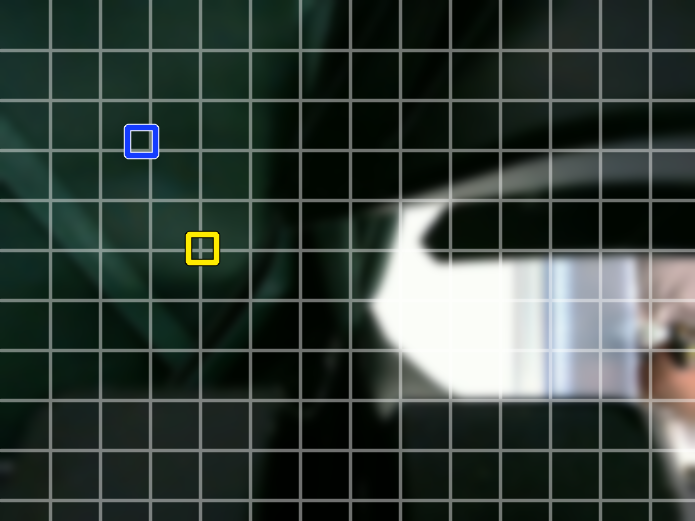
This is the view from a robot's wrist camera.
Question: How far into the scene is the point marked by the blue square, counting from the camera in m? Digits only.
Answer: 0.099

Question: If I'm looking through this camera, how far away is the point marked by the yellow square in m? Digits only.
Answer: 0.110

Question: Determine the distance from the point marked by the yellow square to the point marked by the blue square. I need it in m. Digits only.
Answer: 0.029

